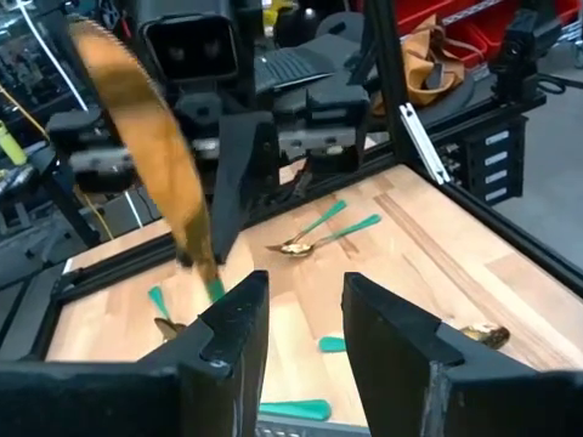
Query: Tell me the distance between the spot at pixel (315, 109) and the spot at pixel (390, 151). Use meters. Answer in a sentence.
Result: Taking depth into account, the spot at pixel (315, 109) and the spot at pixel (390, 151) are 0.599 metres apart.
Query: Tell me the distance between the spot at pixel (114, 302) and the spot at pixel (21, 186). Use meters. Answer in a sentence.
Result: Taking depth into account, the spot at pixel (114, 302) and the spot at pixel (21, 186) are 1.466 metres apart.
Query: Tell me the distance between the spot at pixel (558, 130) and the spot at pixel (409, 136). Use meters. Answer in a sentence.
Result: Taking depth into account, the spot at pixel (558, 130) and the spot at pixel (409, 136) are 1.776 metres apart.
Query: At what distance from the camera does the spot at pixel (85, 254) appear (meters)? Use a full sentence.
Result: The camera's distance to the spot at pixel (85, 254) comes out to 0.858 metres.
